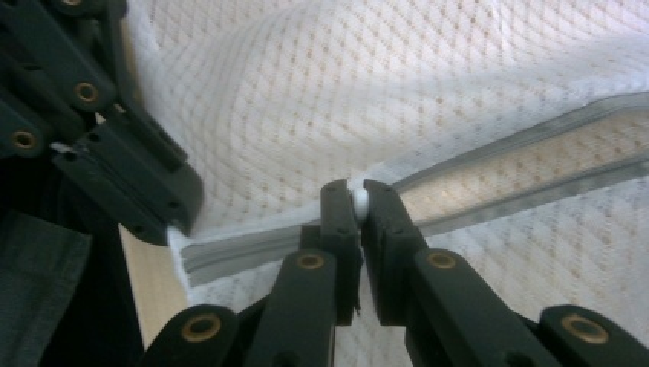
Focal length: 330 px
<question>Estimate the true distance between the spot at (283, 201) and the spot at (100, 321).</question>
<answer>12.2 centimetres</answer>
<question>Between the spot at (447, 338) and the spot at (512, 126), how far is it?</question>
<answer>9.9 centimetres</answer>
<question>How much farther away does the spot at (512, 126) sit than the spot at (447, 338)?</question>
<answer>7.1 centimetres</answer>
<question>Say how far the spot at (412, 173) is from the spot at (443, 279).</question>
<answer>6.7 centimetres</answer>
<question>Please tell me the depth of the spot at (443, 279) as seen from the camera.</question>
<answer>6.3 centimetres</answer>
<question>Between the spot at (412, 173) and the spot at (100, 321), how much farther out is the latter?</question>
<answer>4.1 centimetres</answer>
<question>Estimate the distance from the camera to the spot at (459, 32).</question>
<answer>13.6 centimetres</answer>
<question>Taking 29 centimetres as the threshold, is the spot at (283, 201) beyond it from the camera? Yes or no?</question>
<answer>No</answer>
